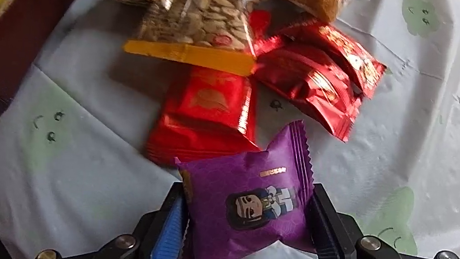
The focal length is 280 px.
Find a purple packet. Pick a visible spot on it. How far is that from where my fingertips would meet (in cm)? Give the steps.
Where the fingertips would meet: at (248, 192), depth ≈ 12.9 cm
Purple packet: at (247, 200), depth ≈ 9.9 cm
Forward = object depth − fingertip depth = 9.9 − 12.9 = -3.0 cm
Right of the fingertips ≈ -0.1 cm
Down from the fingertips ≈ -0.5 cm
Total distance = √(forward² + right² + down²) = √((-3.0)² + (-0.1)² + (-0.5)²) = 3.0 cm
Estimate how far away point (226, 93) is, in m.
0.152
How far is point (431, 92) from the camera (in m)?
0.185
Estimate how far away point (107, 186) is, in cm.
13.9
